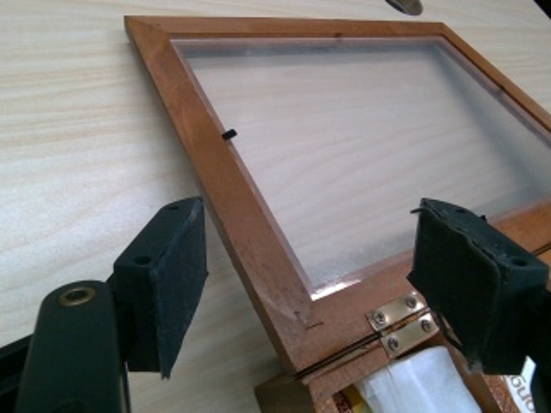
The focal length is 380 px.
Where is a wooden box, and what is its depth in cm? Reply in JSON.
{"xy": [345, 117], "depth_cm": 24.1}
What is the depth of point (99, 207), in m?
0.159
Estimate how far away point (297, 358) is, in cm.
11.1
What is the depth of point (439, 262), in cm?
8.8
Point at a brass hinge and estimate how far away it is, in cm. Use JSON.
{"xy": [403, 322], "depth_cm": 12.7}
